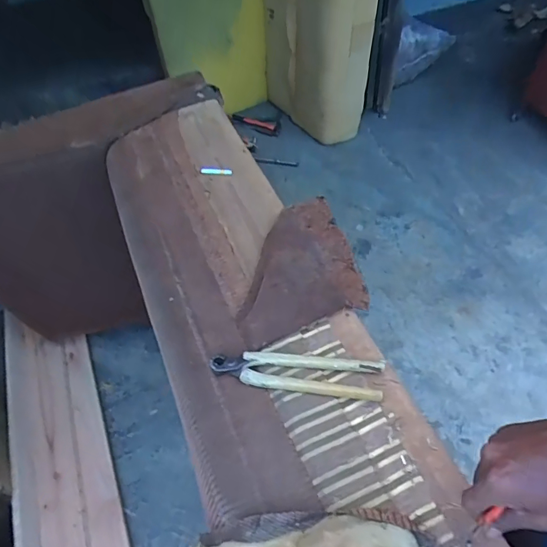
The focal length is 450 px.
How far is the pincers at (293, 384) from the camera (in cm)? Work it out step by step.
Endpoints: (215, 356), (379, 372)
Physical span ≈ 21.5 cm
Apparent span = √((379 − 215)² + (372 − 356)²) = 165 px
Distance = focal length × physical span / apparent span = 450 × 21.5 / 165 = 58.6 cm
